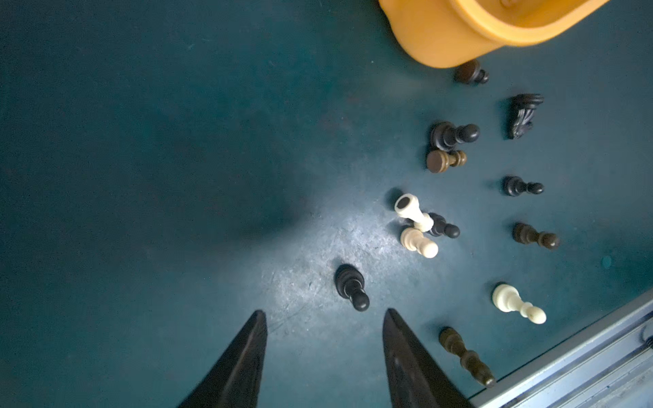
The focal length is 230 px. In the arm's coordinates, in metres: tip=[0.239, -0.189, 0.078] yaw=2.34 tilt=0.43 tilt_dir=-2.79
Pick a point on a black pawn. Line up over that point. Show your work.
Black pawn: pixel (352, 286)
Where the gripper would land: (306, 266)
Gap right in the picture ≈ 0.030 m
Gap up in the picture ≈ -0.011 m
Picture right, in the arm's axes = (cos(yaw), sin(yaw)) = (cos(2.34), sin(2.34)) = (-0.696, 0.718)
Picture up, in the arm's axes = (-sin(yaw), cos(yaw)) = (-0.718, -0.696)
Move = gap right * picture right + gap up * picture up = 0.030 * (-0.696, 0.718) + (-0.011) * (-0.718, -0.696) = (-0.013, 0.029) m
New position = tip + move = (0.239, -0.189) + (-0.013, 0.029) = (0.226, -0.160) m
Distance to move = sqrt((-0.013)^2 + 0.029^2) = 0.032 m
Already lined up (within 0.02 m)? 0.032 >= 0.02, so no
